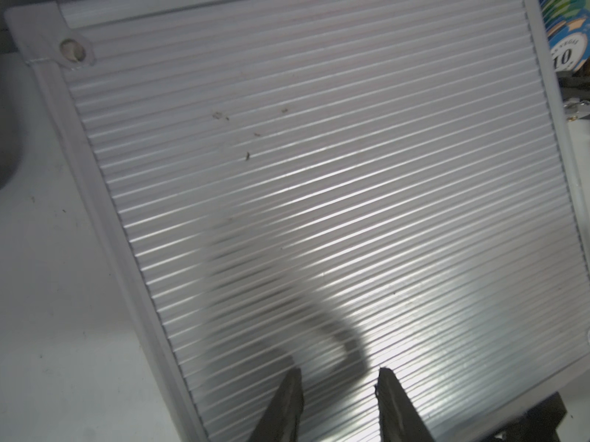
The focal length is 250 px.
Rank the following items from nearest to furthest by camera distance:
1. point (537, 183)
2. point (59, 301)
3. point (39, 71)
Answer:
point (39, 71)
point (537, 183)
point (59, 301)

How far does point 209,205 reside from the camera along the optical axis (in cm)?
9.8

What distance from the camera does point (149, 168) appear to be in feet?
0.32

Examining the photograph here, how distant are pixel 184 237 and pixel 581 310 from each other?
200mm

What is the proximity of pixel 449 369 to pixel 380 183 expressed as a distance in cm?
8.9

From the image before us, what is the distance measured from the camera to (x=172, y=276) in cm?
9.7

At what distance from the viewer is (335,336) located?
106mm

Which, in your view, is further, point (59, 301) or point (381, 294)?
point (59, 301)

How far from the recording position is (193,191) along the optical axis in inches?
3.82

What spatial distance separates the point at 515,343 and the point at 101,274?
22.2 centimetres

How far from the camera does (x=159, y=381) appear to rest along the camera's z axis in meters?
0.10

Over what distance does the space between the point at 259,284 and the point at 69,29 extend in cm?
10.8

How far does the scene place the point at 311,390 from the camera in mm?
106

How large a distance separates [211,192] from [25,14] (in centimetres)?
8.2

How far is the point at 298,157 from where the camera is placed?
0.337ft

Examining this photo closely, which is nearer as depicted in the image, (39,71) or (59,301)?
(39,71)

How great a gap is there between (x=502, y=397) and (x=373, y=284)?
0.09 meters

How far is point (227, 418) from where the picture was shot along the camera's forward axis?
0.10 m

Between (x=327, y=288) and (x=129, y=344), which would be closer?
(x=327, y=288)

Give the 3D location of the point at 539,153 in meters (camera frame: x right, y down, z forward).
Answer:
(0.126, -0.033, 0.117)

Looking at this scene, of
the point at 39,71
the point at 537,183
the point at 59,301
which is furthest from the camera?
the point at 59,301

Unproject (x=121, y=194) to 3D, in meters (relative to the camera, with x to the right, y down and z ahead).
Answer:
(-0.061, -0.009, 0.095)

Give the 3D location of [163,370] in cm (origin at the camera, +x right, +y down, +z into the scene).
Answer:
(-5.1, 5.5, 9.9)
